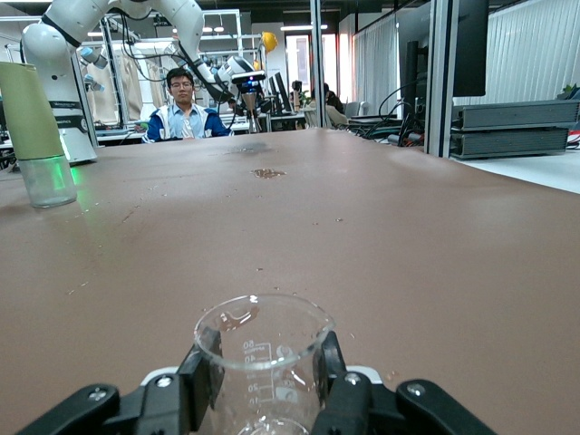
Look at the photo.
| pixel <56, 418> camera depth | 96 mm. |
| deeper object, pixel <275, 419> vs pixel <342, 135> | Pixel <342, 135>. |
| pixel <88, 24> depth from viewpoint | 1041 mm. |
